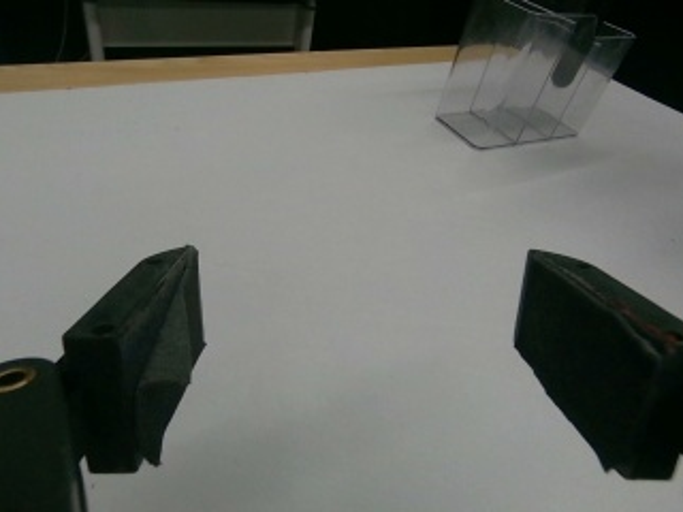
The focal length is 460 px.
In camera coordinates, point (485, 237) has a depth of 0.289 m.
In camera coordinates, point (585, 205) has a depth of 0.341 m.
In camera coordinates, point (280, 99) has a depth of 0.381 m.
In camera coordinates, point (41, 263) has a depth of 0.206 m.
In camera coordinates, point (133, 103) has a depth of 0.329 m.
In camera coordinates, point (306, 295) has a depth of 0.225 m.
